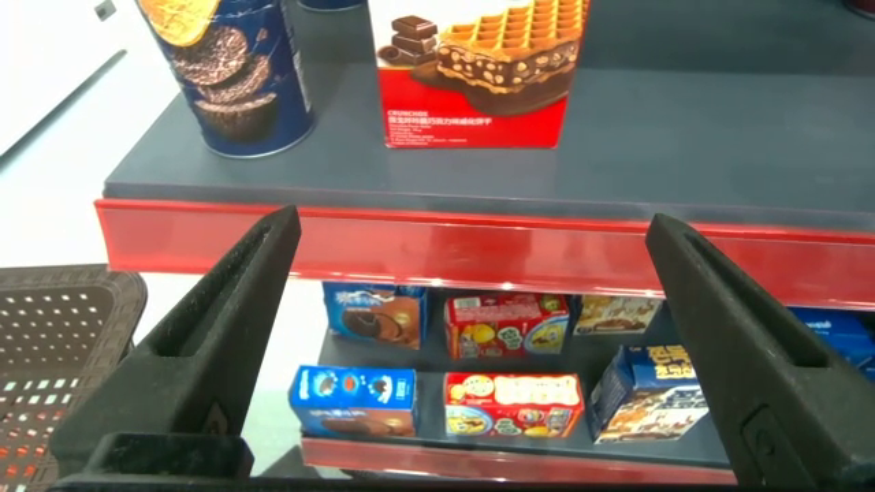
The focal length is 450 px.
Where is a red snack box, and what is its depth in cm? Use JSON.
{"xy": [499, 403], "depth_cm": 47.6}
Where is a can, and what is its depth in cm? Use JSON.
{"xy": [226, 38], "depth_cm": 20.4}
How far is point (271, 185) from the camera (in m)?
0.23
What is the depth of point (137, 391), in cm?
7.2
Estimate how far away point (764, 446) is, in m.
0.08
